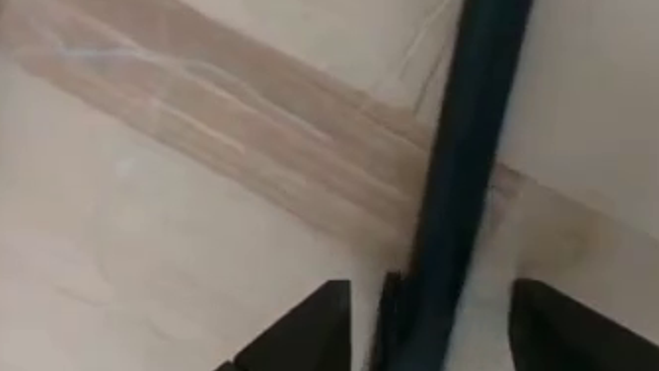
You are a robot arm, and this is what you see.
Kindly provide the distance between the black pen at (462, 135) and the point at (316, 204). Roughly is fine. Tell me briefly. 1 inch
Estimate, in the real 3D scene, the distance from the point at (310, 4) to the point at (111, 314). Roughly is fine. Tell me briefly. 3 inches or so.
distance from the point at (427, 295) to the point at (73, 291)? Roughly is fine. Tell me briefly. It comes to 3 inches.
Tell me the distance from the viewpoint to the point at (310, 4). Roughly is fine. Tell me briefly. I'd say 4 inches.
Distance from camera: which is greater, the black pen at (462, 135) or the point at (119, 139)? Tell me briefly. the point at (119, 139)
